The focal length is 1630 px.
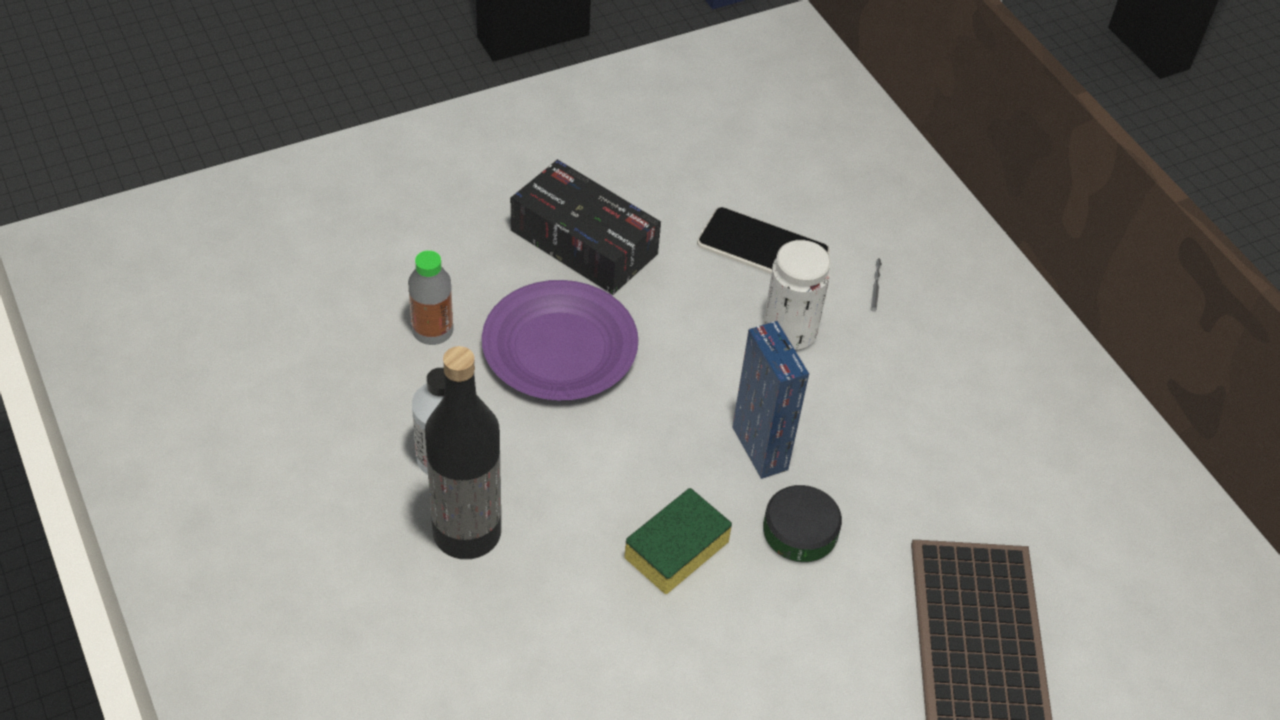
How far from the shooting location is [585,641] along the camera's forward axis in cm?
171.8

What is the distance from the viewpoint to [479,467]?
5.406ft

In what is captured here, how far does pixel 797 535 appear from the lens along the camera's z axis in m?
1.775

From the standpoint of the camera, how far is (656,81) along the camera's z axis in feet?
7.495

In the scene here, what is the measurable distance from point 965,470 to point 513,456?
1.716 ft

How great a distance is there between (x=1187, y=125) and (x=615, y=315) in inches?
75.03

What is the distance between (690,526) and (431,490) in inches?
11.21

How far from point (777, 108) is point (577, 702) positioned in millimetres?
952

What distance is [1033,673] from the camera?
170.4 cm

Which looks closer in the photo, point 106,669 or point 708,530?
point 106,669

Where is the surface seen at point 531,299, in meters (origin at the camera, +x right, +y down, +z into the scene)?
(-0.133, -0.074, 1.998)

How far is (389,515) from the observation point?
180.4 cm

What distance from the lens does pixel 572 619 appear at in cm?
173.3

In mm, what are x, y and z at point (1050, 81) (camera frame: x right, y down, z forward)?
(490, -333, 1943)

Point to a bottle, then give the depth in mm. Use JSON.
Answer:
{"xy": [463, 464], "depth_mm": 1635}

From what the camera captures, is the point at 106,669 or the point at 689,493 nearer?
the point at 106,669

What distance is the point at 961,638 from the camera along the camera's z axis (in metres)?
1.726
